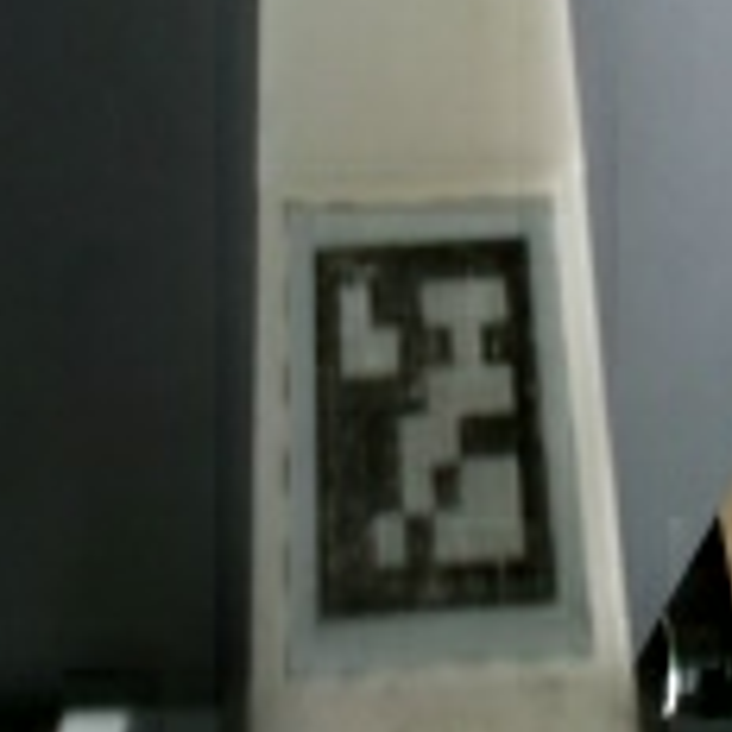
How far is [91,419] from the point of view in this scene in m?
0.345

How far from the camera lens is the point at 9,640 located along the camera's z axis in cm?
42.8

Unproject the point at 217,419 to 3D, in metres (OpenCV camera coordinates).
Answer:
(-0.052, 0.011, 0.352)

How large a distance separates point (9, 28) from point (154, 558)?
0.178 metres

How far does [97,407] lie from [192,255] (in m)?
0.060

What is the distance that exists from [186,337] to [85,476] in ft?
0.213

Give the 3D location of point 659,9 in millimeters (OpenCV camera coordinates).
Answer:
(79, -54, 266)

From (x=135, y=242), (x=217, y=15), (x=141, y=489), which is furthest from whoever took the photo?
(x=141, y=489)

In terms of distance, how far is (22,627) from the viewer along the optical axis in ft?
1.386

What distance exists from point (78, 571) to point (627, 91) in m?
0.241

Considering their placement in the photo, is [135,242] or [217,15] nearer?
[217,15]

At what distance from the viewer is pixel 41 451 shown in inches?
13.88

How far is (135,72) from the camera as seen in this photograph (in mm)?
260

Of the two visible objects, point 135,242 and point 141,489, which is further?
point 141,489

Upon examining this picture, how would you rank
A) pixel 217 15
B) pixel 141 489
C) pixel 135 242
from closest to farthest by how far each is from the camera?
1. pixel 217 15
2. pixel 135 242
3. pixel 141 489

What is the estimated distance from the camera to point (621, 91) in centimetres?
28.1

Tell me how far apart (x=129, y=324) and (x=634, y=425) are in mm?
191

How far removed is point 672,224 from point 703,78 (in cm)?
4.1

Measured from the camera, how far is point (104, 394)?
13.32 inches

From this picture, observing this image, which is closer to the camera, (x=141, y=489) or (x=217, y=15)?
(x=217, y=15)

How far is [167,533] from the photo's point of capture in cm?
39.2

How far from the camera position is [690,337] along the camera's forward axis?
35.3 cm

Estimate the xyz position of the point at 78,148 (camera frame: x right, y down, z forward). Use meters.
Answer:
(-0.079, -0.034, 0.274)
